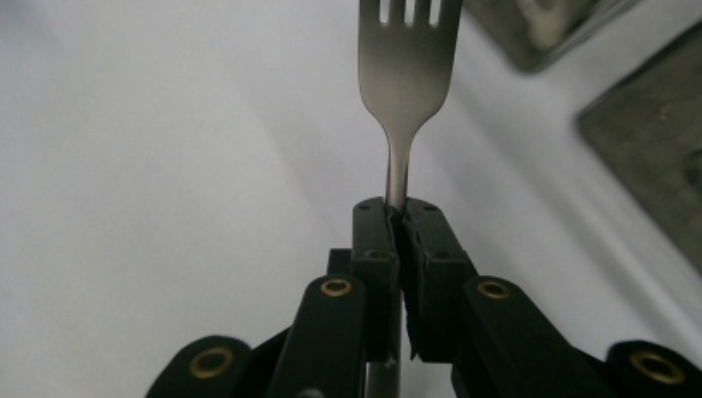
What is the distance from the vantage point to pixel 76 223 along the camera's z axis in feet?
0.532

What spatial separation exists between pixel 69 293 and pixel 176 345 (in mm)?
51

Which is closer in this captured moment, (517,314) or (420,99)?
(517,314)

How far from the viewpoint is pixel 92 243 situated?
0.160m

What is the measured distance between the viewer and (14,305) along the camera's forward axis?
0.157m

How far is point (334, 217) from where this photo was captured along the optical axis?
0.157 metres

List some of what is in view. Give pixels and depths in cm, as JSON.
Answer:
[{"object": "fork", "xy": [408, 71], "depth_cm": 9.2}]

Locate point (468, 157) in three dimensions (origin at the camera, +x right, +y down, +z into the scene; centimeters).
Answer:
(5.0, -1.8, 15.8)

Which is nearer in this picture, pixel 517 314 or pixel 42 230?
pixel 517 314

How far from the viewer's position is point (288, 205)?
0.159 metres

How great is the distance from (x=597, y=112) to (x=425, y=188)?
0.244 ft

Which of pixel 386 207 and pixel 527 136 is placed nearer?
pixel 386 207

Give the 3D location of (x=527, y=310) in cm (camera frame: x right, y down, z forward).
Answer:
(3.0, 1.9, 6.2)

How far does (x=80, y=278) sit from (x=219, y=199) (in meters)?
0.067

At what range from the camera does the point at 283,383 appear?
4.8 cm

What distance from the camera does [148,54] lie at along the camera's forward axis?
17.5 centimetres

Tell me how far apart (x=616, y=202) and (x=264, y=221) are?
0.480ft

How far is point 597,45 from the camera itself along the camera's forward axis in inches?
6.46
